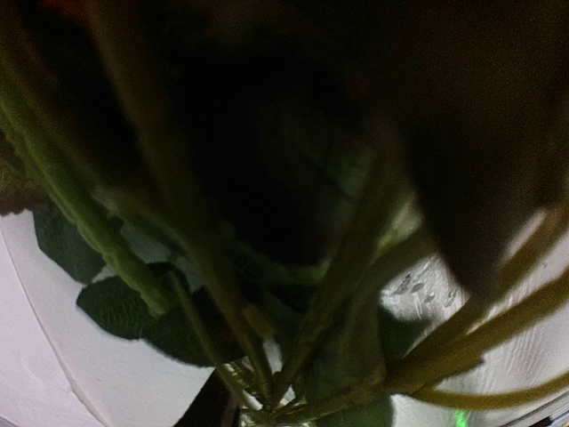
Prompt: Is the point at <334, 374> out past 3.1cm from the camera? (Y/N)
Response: Y

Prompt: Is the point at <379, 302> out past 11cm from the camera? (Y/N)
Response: N

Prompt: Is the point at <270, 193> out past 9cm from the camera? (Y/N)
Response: N

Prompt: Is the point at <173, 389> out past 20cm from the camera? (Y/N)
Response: N

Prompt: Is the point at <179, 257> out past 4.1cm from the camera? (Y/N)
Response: Y

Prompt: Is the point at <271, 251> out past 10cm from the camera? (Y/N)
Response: N

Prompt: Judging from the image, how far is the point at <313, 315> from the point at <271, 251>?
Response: about 1.7cm

